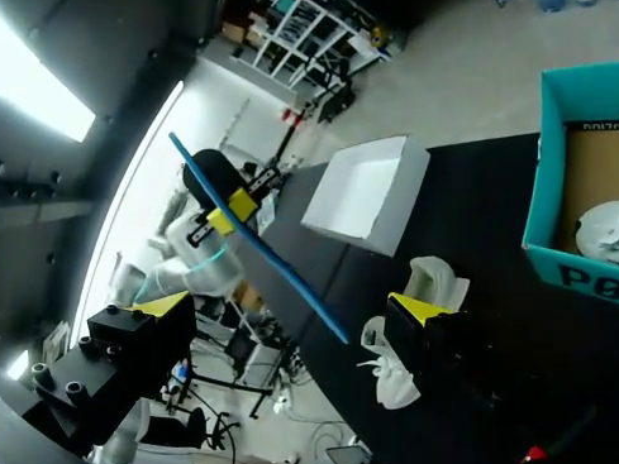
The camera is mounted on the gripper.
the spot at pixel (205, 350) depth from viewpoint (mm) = 2209
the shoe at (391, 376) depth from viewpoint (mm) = 404
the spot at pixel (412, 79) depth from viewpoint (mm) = 2326
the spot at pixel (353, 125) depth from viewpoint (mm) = 3097
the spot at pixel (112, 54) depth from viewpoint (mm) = 2380
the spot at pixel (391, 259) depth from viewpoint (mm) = 634
